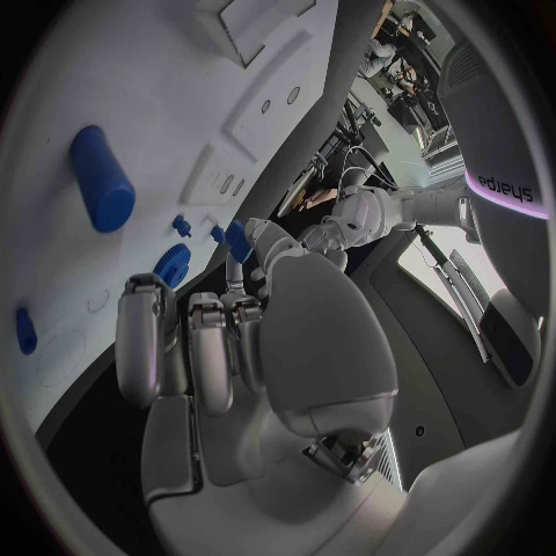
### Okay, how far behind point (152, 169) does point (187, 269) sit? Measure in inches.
4.8 in

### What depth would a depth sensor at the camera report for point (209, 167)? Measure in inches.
4.7 in

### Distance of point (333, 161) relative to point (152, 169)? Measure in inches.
64.6 in

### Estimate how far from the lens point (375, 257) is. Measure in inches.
109.5 in

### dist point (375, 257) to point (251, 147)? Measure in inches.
133.0 in

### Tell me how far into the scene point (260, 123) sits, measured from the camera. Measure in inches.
5.2 in

